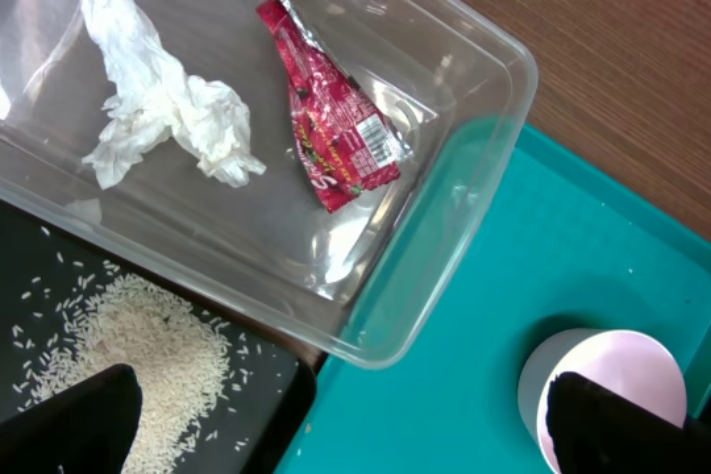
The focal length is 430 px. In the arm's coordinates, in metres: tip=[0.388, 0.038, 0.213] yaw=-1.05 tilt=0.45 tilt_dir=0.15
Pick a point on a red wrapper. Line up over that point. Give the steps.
Red wrapper: at (349, 146)
Going straight down, the gripper lands at: (292, 272)
Offset right in the picture ≈ 0.035 m
Offset up in the picture ≈ 0.087 m
Picture right, in the arm's axes = (cos(yaw), sin(yaw)) = (cos(-1.05), sin(-1.05)) = (0.498, -0.867)
Picture up, in the arm's axes = (-sin(yaw), cos(yaw)) = (0.867, 0.498)
Move = offset right · picture right + offset up · picture up = 0.035 · (0.498, -0.867) + 0.087 · (0.867, 0.498) = (0.093, 0.013) m
New position = tip + move = (0.388, 0.038) + (0.093, 0.013) = (0.481, 0.051) m
Distance to move = √(0.093² + 0.013²) = 0.094 m
Already lined up (within 0.02 m)? 0.094 ≥ 0.02, so no
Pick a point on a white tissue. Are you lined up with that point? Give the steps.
White tissue: at (167, 104)
Going straight down, the gripper lands at: (292, 272)
Offset right in the picture ≈ -0.075 m
Offset up in the picture ≈ 0.103 m
Picture right, in the arm's axes = (cos(yaw), sin(yaw)) = (cos(-1.05), sin(-1.05)) = (0.498, -0.867)
Picture up, in the arm's axes = (-sin(yaw), cos(yaw)) = (0.867, 0.498)
Move = offset right · picture right + offset up · picture up = -0.075 · (0.498, -0.867) + 0.103 · (0.867, 0.498) = (0.052, 0.116) m
New position = tip + move = (0.388, 0.038) + (0.052, 0.116) = (0.440, 0.154) m
Distance to move = √(0.052² + 0.116²) = 0.127 m
Lined up (within 0.02 m)? 0.127 ≥ 0.02, so no
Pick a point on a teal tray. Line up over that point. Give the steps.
Teal tray: at (583, 261)
Going straight down, the gripper lands at: (292, 272)
Offset right in the picture ≈ 0.236 m
Offset up in the picture ≈ 0.008 m
Picture right, in the arm's axes = (cos(yaw), sin(yaw)) = (cos(-1.05), sin(-1.05)) = (0.498, -0.867)
Picture up, in the arm's axes = (-sin(yaw), cos(yaw)) = (0.867, 0.498)
Move = offset right · picture right + offset up · picture up = 0.236 · (0.498, -0.867) + 0.008 · (0.867, 0.498) = (0.124, -0.201) m
New position = tip + move = (0.388, 0.038) + (0.124, -0.201) = (0.512, -0.163) m
Distance to move = √(0.124² + (-0.201)²) = 0.236 m
Already lined up (within 0.02 m)? 0.236 ≥ 0.02, so no
